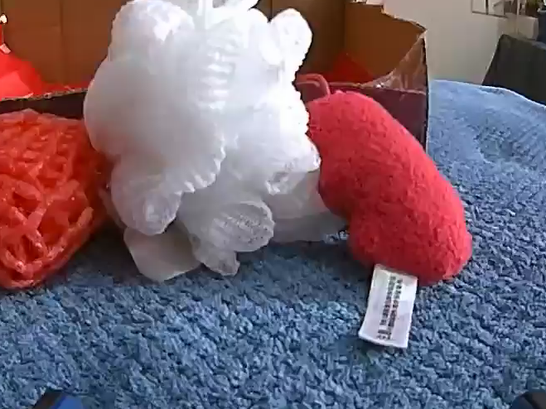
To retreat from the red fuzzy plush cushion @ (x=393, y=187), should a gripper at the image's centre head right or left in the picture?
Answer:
left
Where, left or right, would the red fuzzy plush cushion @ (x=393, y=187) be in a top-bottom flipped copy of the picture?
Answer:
right
